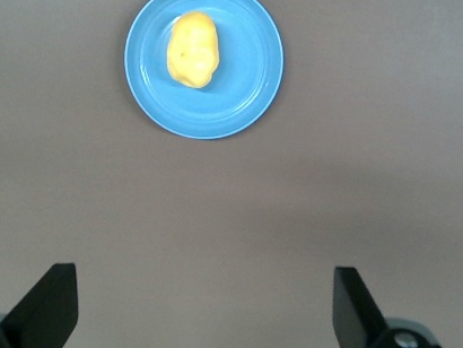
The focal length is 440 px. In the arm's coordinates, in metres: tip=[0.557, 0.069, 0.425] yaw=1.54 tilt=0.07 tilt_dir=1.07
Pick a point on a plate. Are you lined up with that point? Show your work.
Plate: pixel (218, 110)
Where the gripper would land: (207, 117)
Error right in the image ≈ 0.015 m
Error up in the image ≈ 0.009 m
Image right, in the arm's axes = (cos(yaw), sin(yaw)) = (cos(1.54), sin(1.54)) = (0.031, 1.000)
Image up, in the arm's axes = (-sin(yaw), cos(yaw)) = (-1.000, 0.031)
Move = error right * image right + error up * image up = 0.015 * (0.031, 1.000) + 0.009 * (-1.000, 0.031) = (-0.009, 0.015) m
Target = tip + move = (0.557, 0.069) + (-0.009, 0.015) = (0.548, 0.084) m
Distance to move = sqrt((-0.009)^2 + 0.015^2) = 0.017 m
Lined up (within 0.02 m)? 0.017 < 0.02, so yes
